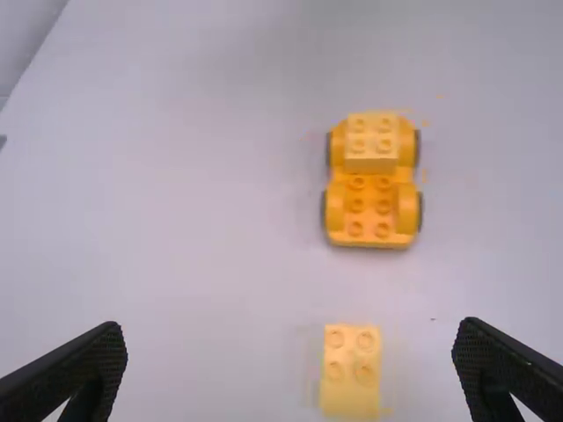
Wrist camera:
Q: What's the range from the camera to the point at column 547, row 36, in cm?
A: approximately 27 cm
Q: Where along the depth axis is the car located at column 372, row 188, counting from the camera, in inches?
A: approximately 9 in
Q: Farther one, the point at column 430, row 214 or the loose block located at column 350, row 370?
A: the point at column 430, row 214
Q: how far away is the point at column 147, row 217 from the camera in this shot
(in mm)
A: approximately 274 mm
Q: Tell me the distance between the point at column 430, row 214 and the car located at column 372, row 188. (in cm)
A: approximately 4 cm
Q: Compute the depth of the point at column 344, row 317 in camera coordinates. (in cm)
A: approximately 21 cm
